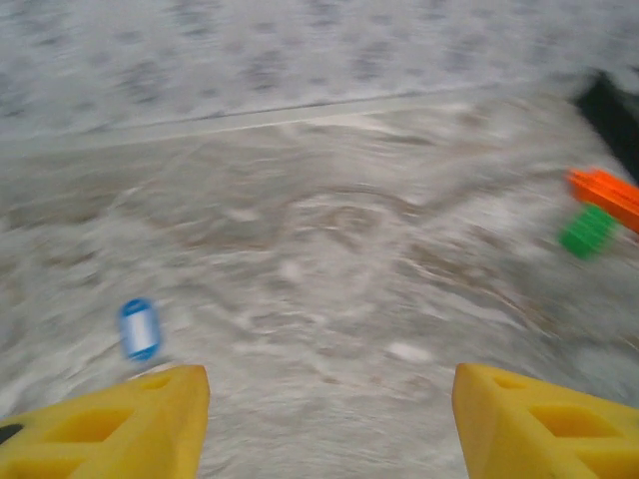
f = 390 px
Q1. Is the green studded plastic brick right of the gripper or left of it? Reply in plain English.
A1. For the green studded plastic brick, it's right.

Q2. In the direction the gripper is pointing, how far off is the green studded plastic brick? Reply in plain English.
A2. Close to 9.8in.

